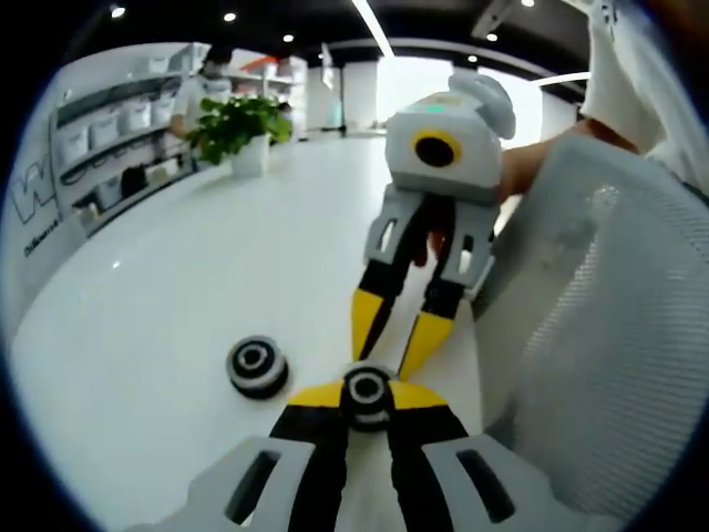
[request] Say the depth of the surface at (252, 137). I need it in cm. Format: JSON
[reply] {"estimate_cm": 57.9}
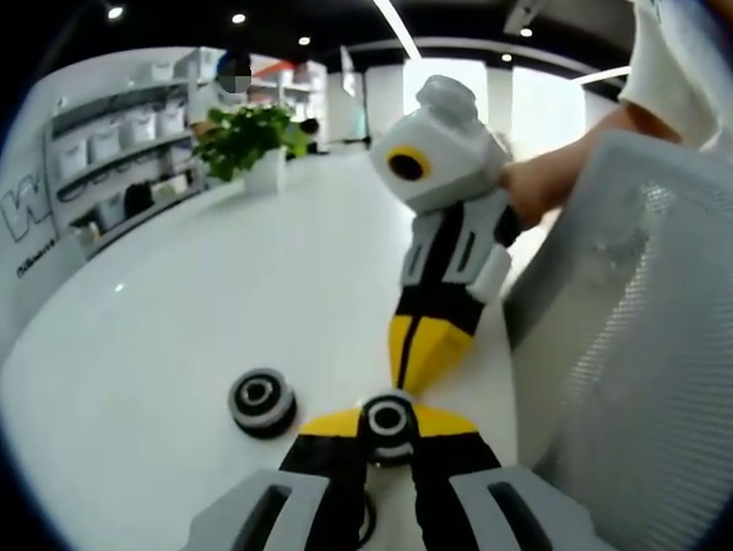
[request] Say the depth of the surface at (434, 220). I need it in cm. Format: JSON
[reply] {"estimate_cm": 17.7}
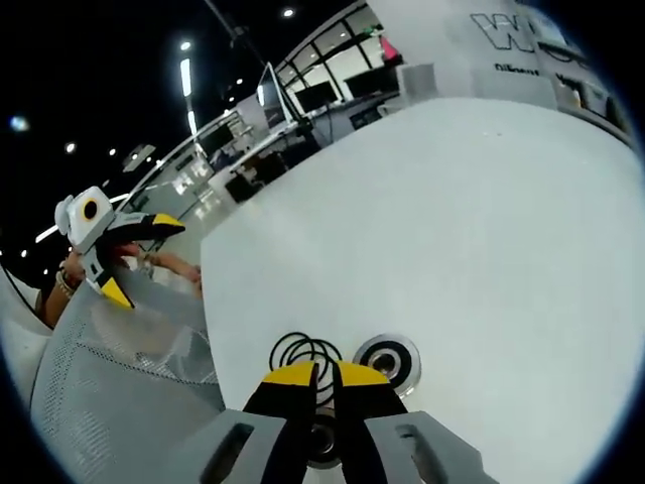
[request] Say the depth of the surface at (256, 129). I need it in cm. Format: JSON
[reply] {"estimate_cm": 380.8}
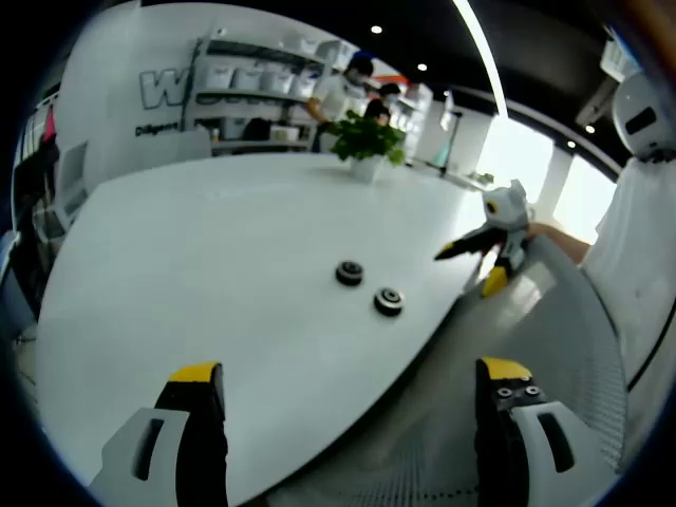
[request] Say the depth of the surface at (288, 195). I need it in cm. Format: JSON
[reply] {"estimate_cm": 61.8}
